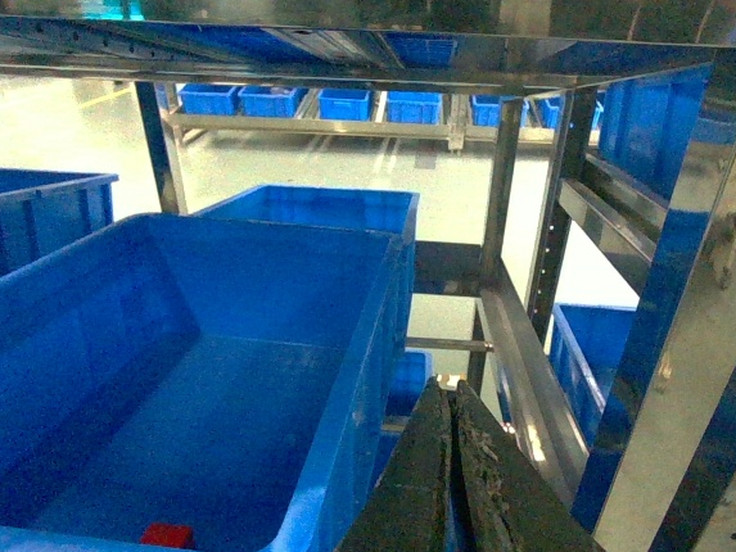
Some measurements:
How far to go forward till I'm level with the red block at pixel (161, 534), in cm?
Around 14.1 cm to go.
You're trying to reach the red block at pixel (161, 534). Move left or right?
Easy: left.
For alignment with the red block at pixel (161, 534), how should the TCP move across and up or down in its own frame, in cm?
It's 17.5 cm left and 26.4 cm down in the gripper's frame.
